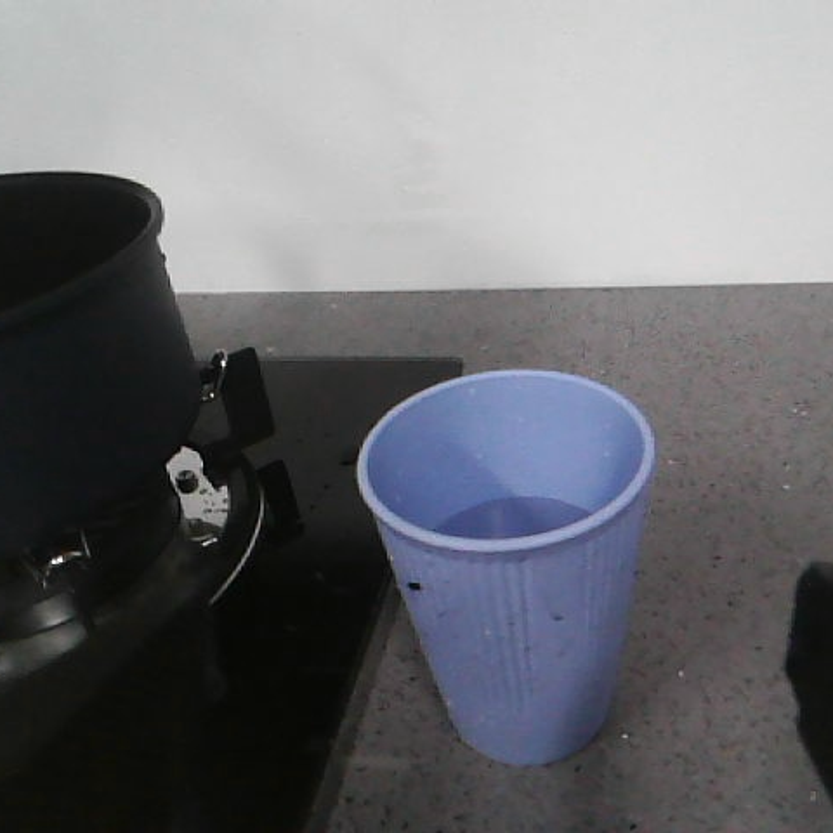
[request] What size is the pale blue cup @ <516, 556> along its longest edge?
[reply] 11.8 centimetres
[request] How much is the width of the pale blue cup @ <516, 556>?
[reply] 7.3 centimetres
[request] How far from the camera would you say the pot @ <45, 356> is?
[reply] 25.5 centimetres
